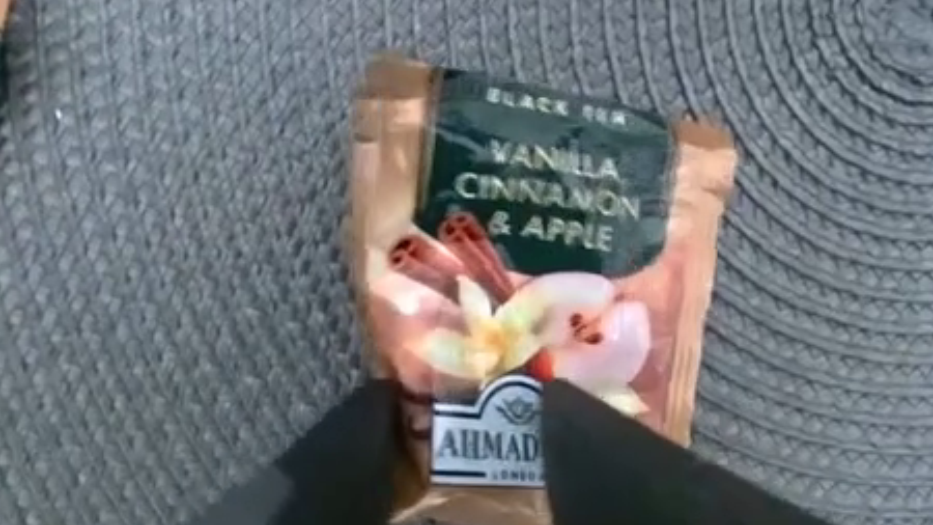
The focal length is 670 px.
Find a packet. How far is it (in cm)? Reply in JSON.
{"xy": [538, 196], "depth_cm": 10.5}
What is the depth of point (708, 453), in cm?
12.0
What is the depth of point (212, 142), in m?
0.114
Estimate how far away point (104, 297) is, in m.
0.113
